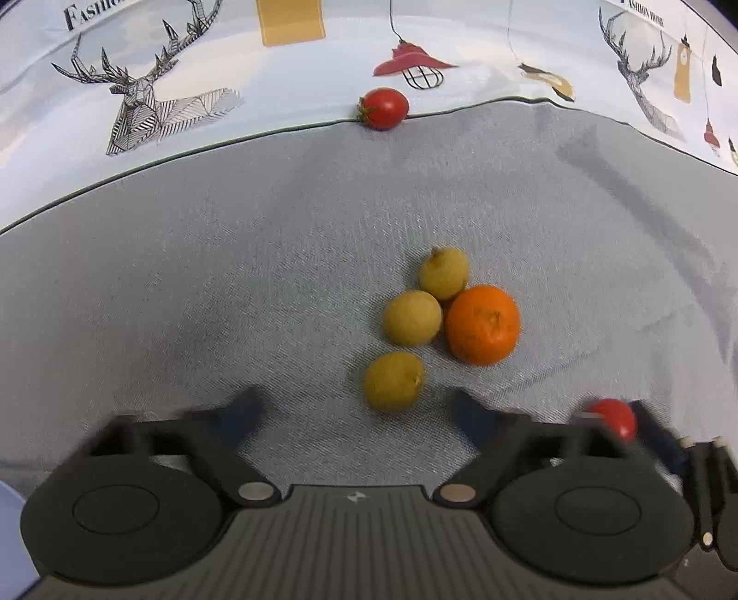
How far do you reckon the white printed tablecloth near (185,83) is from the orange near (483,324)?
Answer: Approximately 12in
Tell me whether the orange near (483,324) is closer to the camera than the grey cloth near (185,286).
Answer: Yes
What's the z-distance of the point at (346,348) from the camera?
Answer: Approximately 6in
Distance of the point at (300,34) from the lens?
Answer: Approximately 9in
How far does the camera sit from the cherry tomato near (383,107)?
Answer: Approximately 8in
